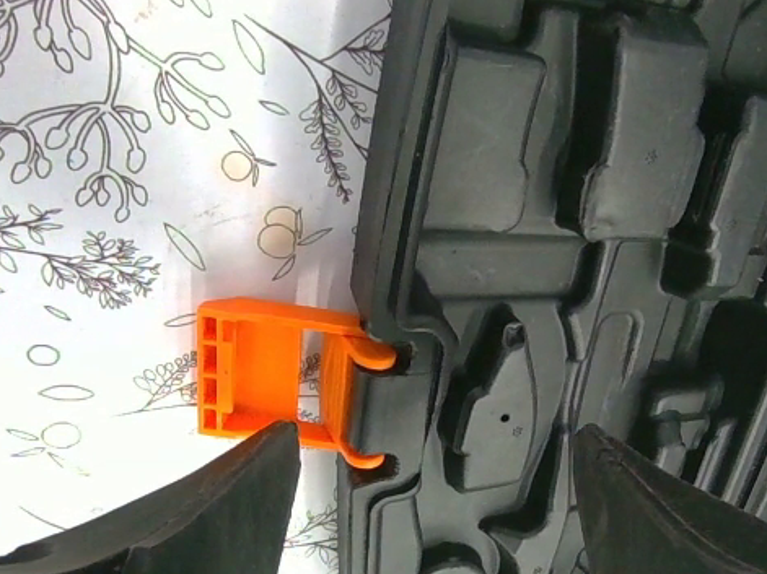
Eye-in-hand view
Is the black tool case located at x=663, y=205 to the gripper's left or to its right?
1. left
2. right
2. right
can u tell if the orange latch is left or right of gripper
1. right
2. left
2. left
How far does the TCP still need to travel forward to reach the level of the black tool case?
1. 3.6 inches
2. 6.0 inches
3. 10.0 inches
4. 2.1 inches
4. 2.1 inches
what is distance of the orange latch to the camera
1. 6.2 inches
2. 11.4 inches
1. 6.2 inches
